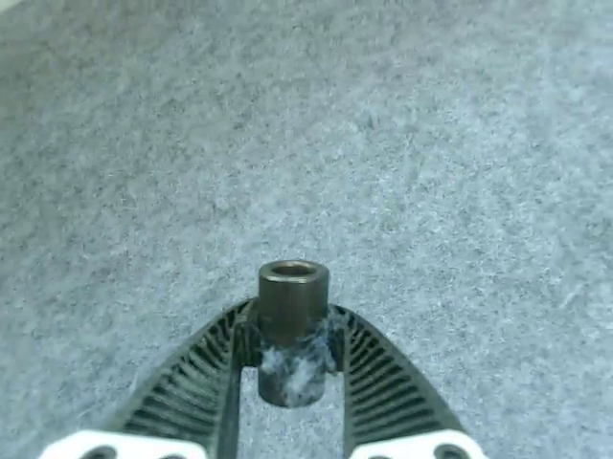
pixel x=527, y=427 depth from viewpoint: 17.4 centimeters
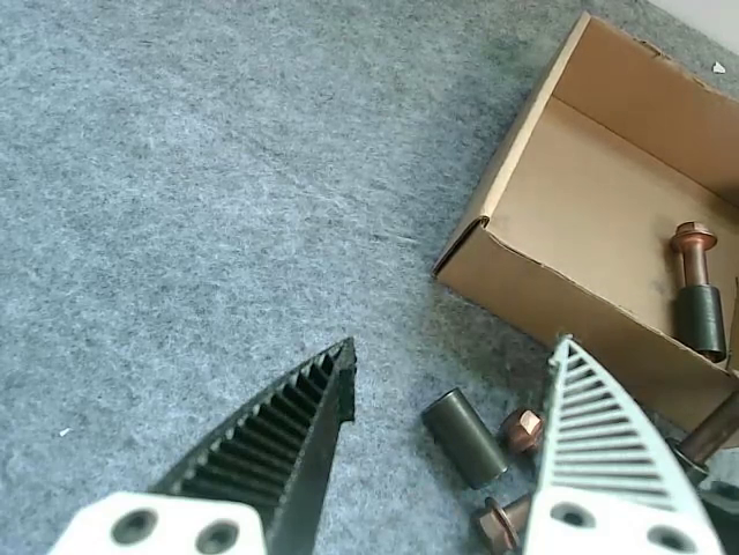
pixel x=440, y=538 depth from viewpoint: 18.7 centimeters
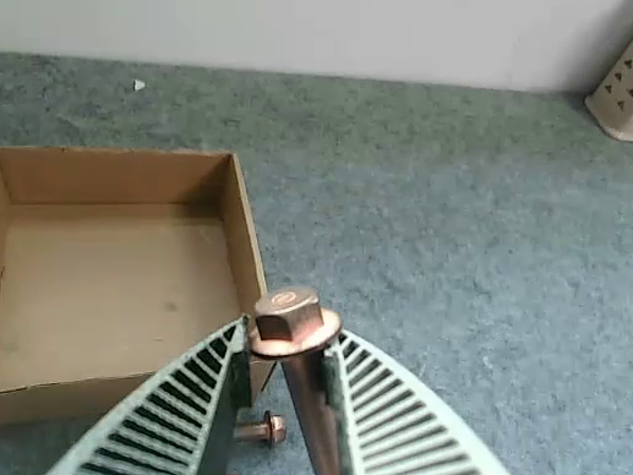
pixel x=382, y=307 depth from viewpoint: 38.9 centimeters
